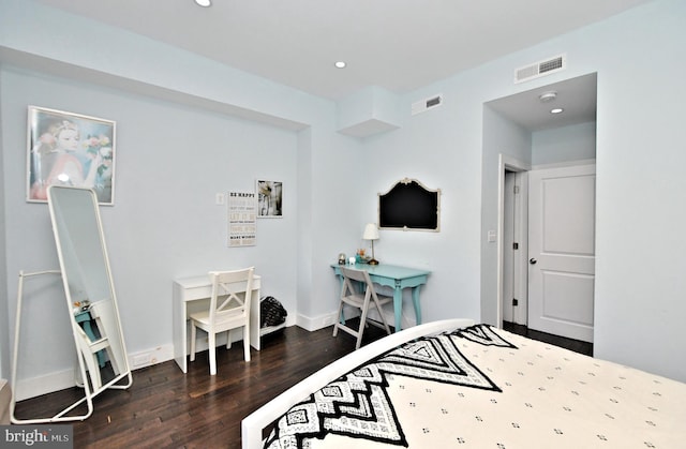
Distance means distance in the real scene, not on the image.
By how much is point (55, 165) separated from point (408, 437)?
2998 mm

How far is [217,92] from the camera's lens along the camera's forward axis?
2.94m

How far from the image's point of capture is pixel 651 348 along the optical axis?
2.13 m

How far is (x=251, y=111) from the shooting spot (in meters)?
3.24

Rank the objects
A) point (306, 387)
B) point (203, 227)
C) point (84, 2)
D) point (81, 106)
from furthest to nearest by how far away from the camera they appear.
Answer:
point (203, 227) → point (81, 106) → point (84, 2) → point (306, 387)

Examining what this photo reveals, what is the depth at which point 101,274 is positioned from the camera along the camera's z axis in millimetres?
2404

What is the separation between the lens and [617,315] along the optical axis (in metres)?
2.26

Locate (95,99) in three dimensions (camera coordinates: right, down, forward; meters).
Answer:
(-2.03, -1.03, 2.58)

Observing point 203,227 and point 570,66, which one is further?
point 203,227

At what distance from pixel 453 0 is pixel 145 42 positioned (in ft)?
7.78

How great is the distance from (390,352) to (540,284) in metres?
2.91

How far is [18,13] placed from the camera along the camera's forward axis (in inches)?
81.4

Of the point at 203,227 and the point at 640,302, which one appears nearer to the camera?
the point at 640,302

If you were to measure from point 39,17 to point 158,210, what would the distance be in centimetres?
153

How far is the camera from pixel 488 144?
3.11 meters

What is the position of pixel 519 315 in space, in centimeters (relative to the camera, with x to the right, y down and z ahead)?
(219, 113, 389)

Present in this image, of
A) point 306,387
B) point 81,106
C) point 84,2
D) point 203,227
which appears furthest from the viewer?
point 203,227

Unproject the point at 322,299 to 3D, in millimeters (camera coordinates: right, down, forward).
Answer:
(-256, 919, 3848)

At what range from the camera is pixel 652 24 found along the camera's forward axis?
84.1 inches

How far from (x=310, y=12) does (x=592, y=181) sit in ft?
10.5

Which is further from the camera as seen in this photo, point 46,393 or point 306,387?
point 46,393

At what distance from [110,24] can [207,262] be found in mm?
2099

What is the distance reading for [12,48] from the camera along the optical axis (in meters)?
2.04
